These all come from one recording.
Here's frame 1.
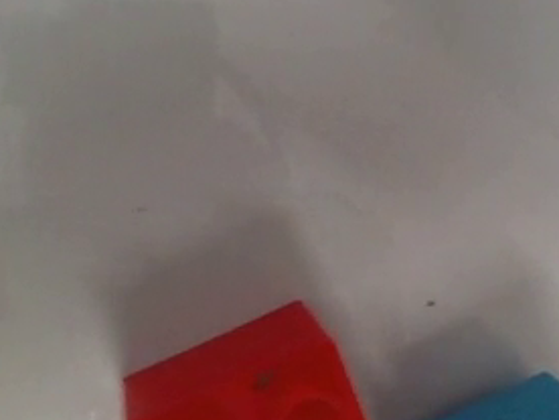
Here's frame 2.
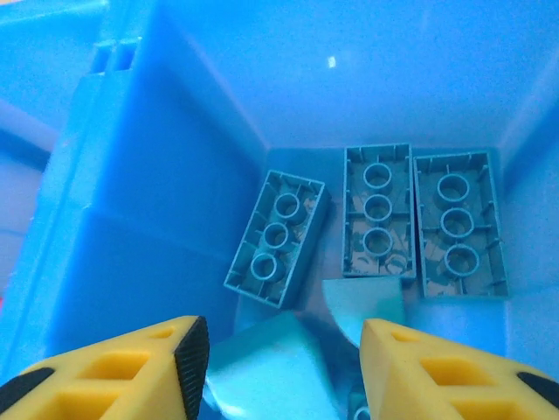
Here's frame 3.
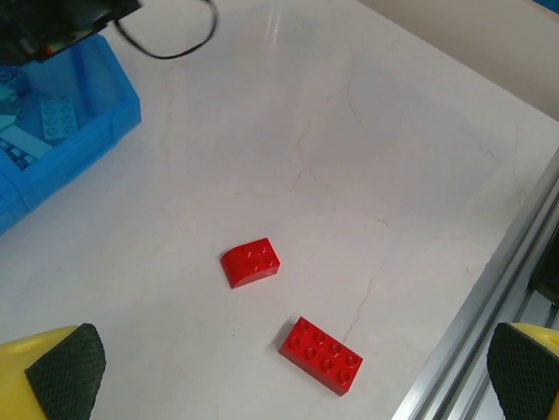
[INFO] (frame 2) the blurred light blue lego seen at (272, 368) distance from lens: 13.6 cm
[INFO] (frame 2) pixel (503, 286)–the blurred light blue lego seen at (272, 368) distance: 9.8 cm
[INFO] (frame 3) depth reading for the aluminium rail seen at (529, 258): 46.5 cm
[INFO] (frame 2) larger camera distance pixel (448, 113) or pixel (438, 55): Pixel (448, 113)
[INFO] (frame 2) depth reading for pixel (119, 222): 10.5 cm
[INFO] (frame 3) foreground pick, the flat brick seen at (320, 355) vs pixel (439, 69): The flat brick seen at (320, 355)
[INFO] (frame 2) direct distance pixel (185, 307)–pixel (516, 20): 15.1 cm
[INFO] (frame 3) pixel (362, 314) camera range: 38.3 cm
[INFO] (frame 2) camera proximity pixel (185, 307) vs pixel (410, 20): Pixel (410, 20)
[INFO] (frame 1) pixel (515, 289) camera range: 13.6 cm
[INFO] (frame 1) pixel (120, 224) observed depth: 12.0 cm
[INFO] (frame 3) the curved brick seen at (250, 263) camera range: 37.0 cm
